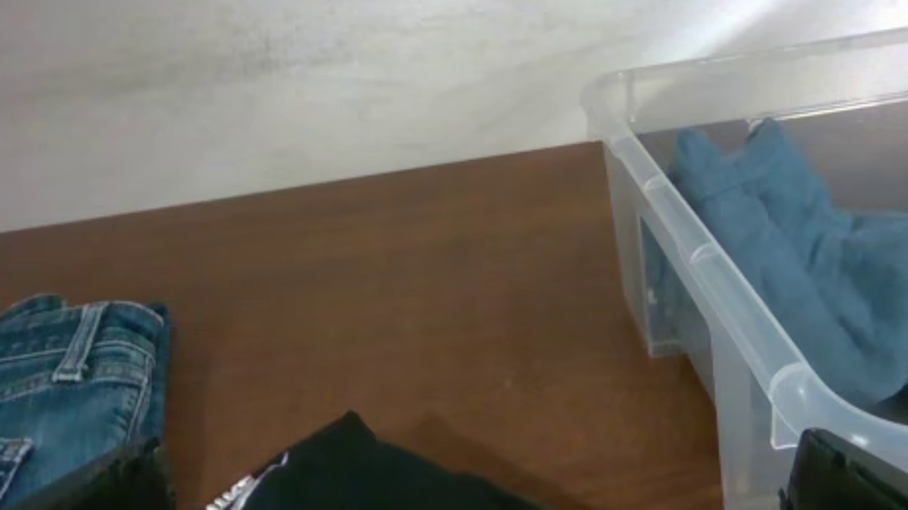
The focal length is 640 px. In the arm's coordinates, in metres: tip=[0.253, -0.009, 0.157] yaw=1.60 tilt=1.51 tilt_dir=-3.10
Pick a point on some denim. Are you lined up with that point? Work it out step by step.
Denim: pixel (0, 400)
Going straight down, the gripper lands: below the picture
Error right in the picture ≈ -0.274 m
Error up in the picture ≈ 0.179 m
Picture right, in the arm's axes = (cos(yaw), sin(yaw)) = (cos(1.60), sin(1.60)) = (-0.029, 1.000)
Picture up, in the arm's axes = (-sin(yaw), cos(yaw)) = (-1.000, -0.029)
Move = error right × picture right + error up × picture up = -0.274 × (-0.029, 1.000) + 0.179 × (-1.000, -0.029) = (-0.171, -0.279) m
Target = tip + move = (0.253, -0.009) + (-0.171, -0.279) = (0.082, -0.288) m
Length of the move = √((-0.171)² + (-0.279)²) = 0.327 m
Lined up (within 0.02 m)? 0.327 ≥ 0.02, so no
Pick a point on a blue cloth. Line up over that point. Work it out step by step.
Blue cloth: pixel (853, 272)
Going straight down, the gripper lands: below the picture
Error right in the picture ≈ 0.156 m
Error up in the picture ≈ 0.183 m
Picture right, in the arm's axes = (cos(yaw), sin(yaw)) = (cos(1.60), sin(1.60)) = (-0.029, 1.000)
Picture up, in the arm's axes = (-sin(yaw), cos(yaw)) = (-1.000, -0.029)
Move = error right × picture right + error up × picture up = 0.156 × (-0.029, 1.000) + 0.183 × (-1.000, -0.029) = (-0.188, 0.151) m
Target = tip + move = (0.253, -0.009) + (-0.188, 0.151) = (0.065, 0.142) m
Length of the move = √((-0.188)² + 0.151²) = 0.241 m
Lined up before moving (within 0.02 m)? 0.241 ≥ 0.02, so no
